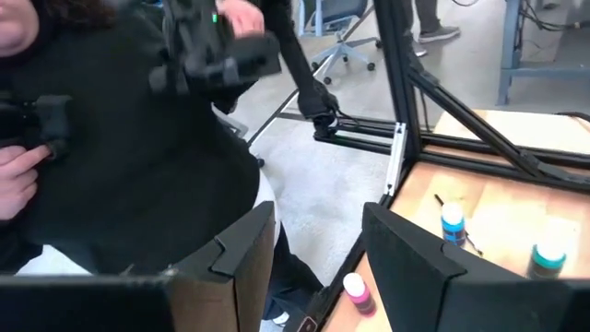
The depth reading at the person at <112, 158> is 39.2 centimeters.
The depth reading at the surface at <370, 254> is 9.7 centimeters.
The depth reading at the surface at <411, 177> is 64.7 centimeters.
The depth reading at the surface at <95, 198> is 38.8 centimeters.
